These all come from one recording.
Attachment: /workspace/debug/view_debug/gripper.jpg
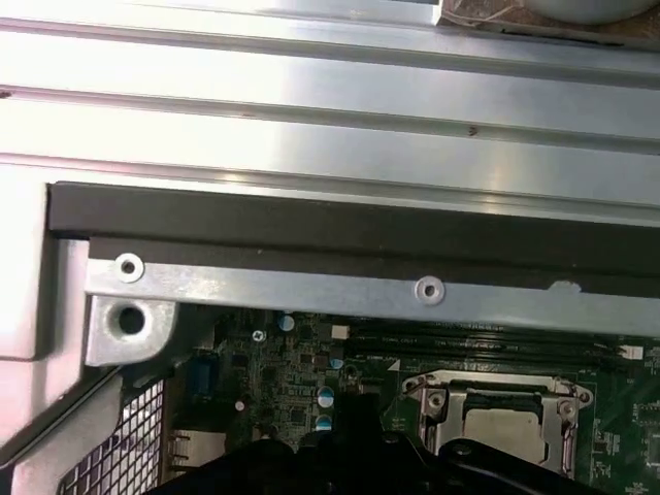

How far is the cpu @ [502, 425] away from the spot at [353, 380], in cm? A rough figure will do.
roughly 8 centimeters

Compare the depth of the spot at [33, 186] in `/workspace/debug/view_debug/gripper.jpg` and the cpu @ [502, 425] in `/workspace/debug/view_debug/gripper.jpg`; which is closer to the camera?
the spot at [33, 186] in `/workspace/debug/view_debug/gripper.jpg`

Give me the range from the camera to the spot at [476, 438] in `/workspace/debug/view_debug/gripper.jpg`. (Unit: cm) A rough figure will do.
roughly 21 centimeters

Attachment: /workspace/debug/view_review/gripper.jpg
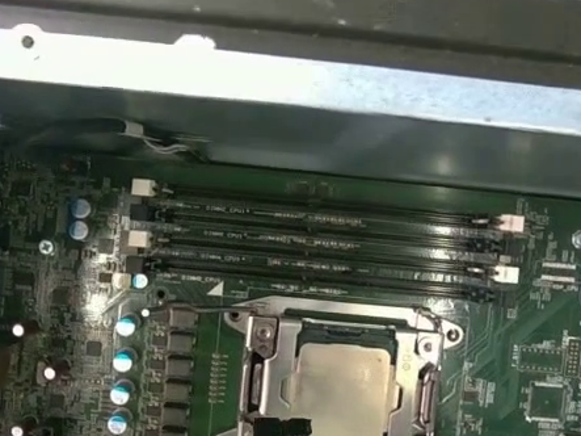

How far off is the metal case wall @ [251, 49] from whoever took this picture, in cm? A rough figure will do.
roughly 7 centimeters

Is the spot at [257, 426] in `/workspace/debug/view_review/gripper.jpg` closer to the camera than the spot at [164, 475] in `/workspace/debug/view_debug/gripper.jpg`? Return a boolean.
true

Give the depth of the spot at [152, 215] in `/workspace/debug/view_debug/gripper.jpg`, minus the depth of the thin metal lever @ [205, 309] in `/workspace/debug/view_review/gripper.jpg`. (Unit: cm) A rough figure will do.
-15 centimeters

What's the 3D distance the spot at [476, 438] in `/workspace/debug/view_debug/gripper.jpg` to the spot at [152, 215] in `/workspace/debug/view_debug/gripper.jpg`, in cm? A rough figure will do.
roughly 20 centimeters

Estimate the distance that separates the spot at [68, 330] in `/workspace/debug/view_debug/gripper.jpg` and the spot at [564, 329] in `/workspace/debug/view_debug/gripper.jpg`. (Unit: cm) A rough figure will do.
roughly 8 centimeters

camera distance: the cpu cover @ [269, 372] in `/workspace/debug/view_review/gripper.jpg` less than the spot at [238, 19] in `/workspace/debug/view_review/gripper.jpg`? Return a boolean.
false

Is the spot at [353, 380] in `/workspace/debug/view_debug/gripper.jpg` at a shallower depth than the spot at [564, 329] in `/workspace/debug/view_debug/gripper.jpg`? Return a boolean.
false

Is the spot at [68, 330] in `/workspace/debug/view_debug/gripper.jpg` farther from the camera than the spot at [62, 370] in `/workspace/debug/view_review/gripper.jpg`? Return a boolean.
false

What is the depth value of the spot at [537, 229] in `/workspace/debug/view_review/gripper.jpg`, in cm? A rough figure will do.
roughly 23 centimeters

